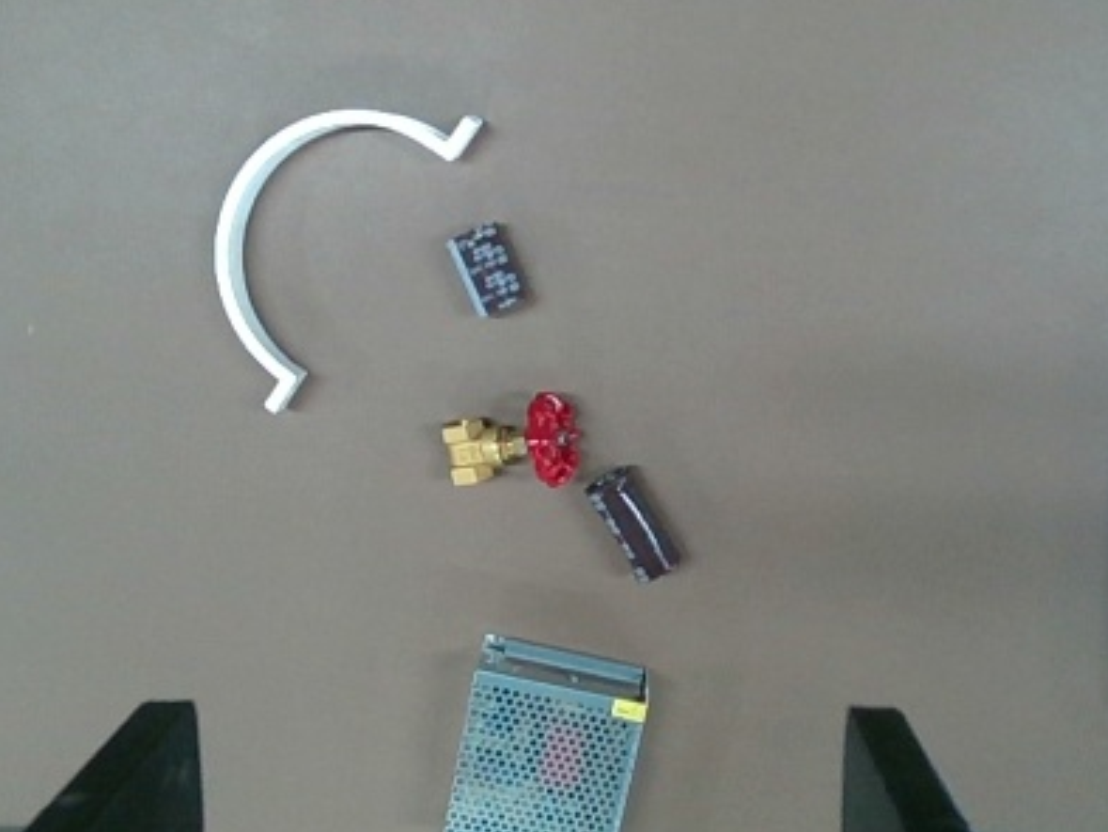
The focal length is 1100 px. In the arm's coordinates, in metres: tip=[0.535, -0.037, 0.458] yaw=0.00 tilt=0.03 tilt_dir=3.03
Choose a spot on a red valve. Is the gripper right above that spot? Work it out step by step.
Red valve: at (554, 438)
Where the gripper would land: (595, 392)
Gap right in the image ≈ -0.021 m
Gap up in the image ≈ -0.019 m
Image right, in the arm's axes = (cos(yaw), sin(yaw)) = (cos(0.00), sin(0.00)) = (1.000, 0.000)
Image up, in the arm's axes = (-sin(yaw), cos(yaw)) = (0.000, 1.000)
Move = gap right * image right + gap up * image up = -0.021 * (1.000, 0.000) + (-0.019) * (0.000, 1.000) = (-0.021, -0.019) m
New position = tip + move = (0.535, -0.037) + (-0.021, -0.019) = (0.514, -0.056) m
Length of the move = sqrt((-0.021)^2 + (-0.019)^2) = 0.028 m
Lined up (within 0.02 m)? 0.028 >= 0.02, so no
